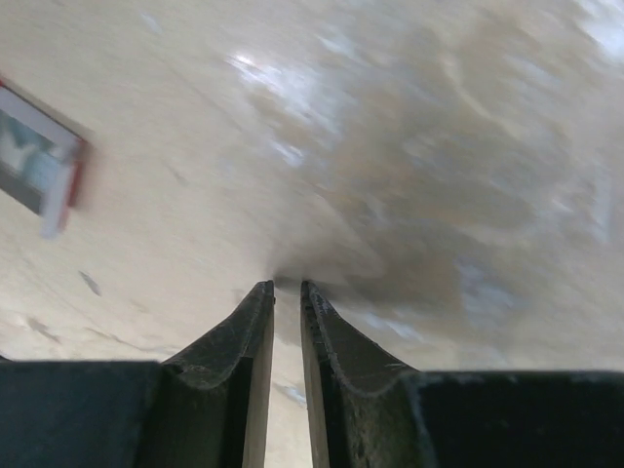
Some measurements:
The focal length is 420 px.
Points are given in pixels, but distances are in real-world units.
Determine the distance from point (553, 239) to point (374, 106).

5.8 centimetres

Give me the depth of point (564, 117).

9.6 centimetres

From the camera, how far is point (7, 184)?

15.9 centimetres

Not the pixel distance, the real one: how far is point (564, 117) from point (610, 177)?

1.9 centimetres

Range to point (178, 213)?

14.8 centimetres

